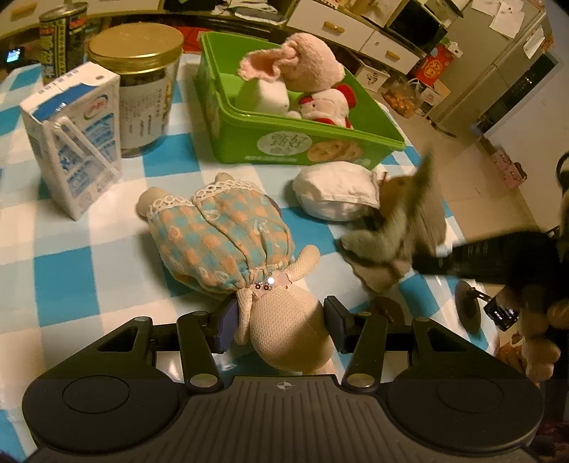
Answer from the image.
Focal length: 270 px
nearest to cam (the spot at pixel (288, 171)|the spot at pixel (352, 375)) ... the spot at pixel (352, 375)
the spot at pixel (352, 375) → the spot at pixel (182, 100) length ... 33.1 cm
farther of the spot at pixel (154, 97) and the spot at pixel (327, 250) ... the spot at pixel (327, 250)
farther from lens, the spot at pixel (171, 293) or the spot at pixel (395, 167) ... the spot at pixel (395, 167)
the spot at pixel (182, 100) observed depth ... 27.8 cm
